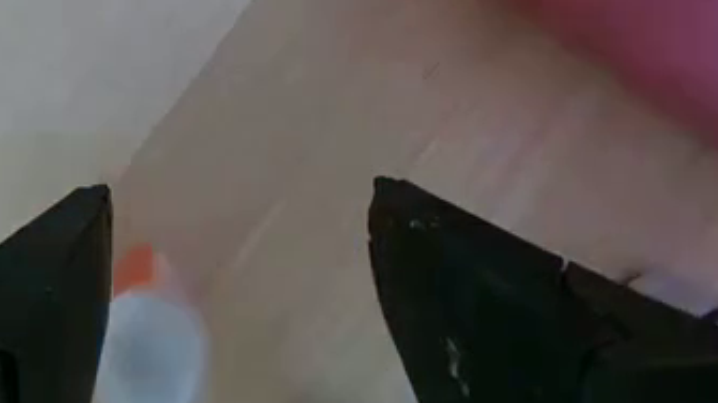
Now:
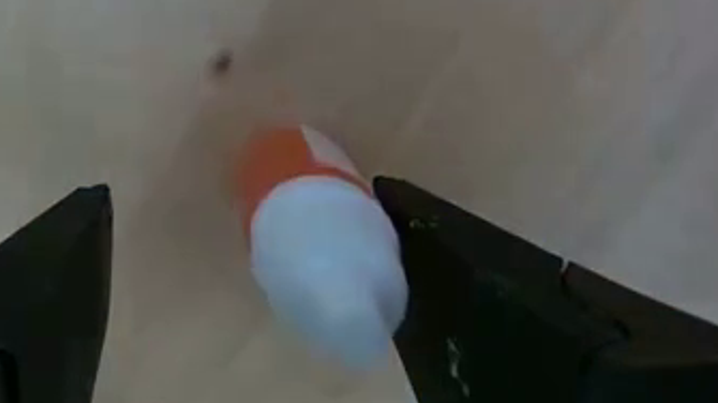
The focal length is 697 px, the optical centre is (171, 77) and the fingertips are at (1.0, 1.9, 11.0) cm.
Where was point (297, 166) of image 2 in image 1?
[144, 275]
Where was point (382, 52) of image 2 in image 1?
[230, 185]
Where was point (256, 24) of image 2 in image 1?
[135, 154]
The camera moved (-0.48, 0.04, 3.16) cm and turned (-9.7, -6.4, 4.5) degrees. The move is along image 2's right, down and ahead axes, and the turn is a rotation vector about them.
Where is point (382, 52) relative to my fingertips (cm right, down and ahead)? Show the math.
Same point in image 1: (230, 185)
Lens distortion: small
With the camera's turn undone = (230, 185) rotated by (9.7, 6.4, -4.5) degrees = (312, 59)
Shift in x = 312 − 382 = -70 px
Pixels from centre = 312 − 171 = 141 px
Depth = (focal length × move right − pixels from centre × move ahead) ÷ shift = (697 × (-0.48) − 141 × 3.16) ÷ (-70) = (-334.56 − 445.56) ÷ (-70) = -780.12 ÷ (-70) = 11.1 cm
Right of the camera = (x − centre x) × depth ÷ focal length = (382 − 171) × 11.1 ÷ 697 = 3.4 cm
Down from the camera = (y − centre y) × depth ÷ focal length = (52 − 77) × 11.1 ÷ 697 = -0.4 cm
Offset = (right, down, depth) − fingertips = (3.4, -0.4, 11.1) − (1.0, 1.9, 11.0) = (2.4, -2.3, 0.1) cm
Would closing now pinch that exact spot? no
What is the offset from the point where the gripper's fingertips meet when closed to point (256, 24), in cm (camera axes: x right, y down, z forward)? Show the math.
Same point in image 1: (135, 154)
Lens distortion: small
With the camera's turn undone = (135, 154) rotated by (9.7, 6.4, -4.5) degrees = (215, 35)
Shift in x = 215 − 256 = -41 px
Pixels from centre = 215 − 171 = 44 px
Depth = (focal length × move right − pixels from centre × move ahead) ÷ shift = (697 × (-0.48) − 44 × 3.16) ÷ (-41) = (-334.56 − 139.04) ÷ (-41) = -473.6 ÷ (-41) = 11.6 cm
Right of the camera = (x − centre x) × depth ÷ focal length = (256 − 171) × 11.6 ÷ 697 = 1.4 cm
Down from the camera = (y − centre y) × depth ÷ focal length = (24 − 77) × 11.6 ÷ 697 = -0.9 cm
Offset = (right, down, depth) − fingertips = (1.4, -0.9, 11.6) − (1.0, 1.9, 11.0) = (0.4, -2.8, 0.6) cm
Would closing now pinch that exact spot? no
